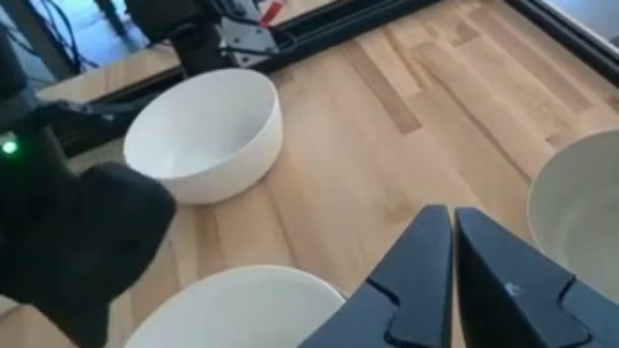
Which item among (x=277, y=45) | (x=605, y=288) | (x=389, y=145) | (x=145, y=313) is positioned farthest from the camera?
(x=277, y=45)

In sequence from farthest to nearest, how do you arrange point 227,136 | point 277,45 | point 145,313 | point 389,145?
point 277,45 → point 227,136 → point 389,145 → point 145,313

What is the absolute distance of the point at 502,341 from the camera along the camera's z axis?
75 millimetres

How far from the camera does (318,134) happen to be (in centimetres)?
61.9

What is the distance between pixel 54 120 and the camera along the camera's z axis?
693 mm

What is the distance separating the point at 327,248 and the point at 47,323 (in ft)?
0.818

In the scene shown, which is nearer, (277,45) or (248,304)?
(248,304)

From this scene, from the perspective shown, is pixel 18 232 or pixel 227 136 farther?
pixel 227 136

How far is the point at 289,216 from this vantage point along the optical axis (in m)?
0.548

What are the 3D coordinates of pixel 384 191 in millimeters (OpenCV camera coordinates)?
(70, 16, 532)

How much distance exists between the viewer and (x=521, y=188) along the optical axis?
48.3 centimetres

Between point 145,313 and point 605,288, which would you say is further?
point 145,313

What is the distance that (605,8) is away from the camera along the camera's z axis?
6.446 ft

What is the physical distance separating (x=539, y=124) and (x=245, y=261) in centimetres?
29.8

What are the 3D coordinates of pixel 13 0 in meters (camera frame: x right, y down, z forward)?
(-0.748, -0.448, 1.608)

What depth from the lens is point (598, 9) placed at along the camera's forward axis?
6.463 feet

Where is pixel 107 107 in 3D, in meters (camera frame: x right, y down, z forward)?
(-0.227, -0.078, 0.714)

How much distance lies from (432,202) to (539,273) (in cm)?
43.8

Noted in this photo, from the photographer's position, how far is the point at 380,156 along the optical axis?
565 millimetres

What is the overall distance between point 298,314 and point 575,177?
23.6 cm

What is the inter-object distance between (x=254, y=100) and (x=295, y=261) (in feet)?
0.658

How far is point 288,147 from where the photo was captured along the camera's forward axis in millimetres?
620
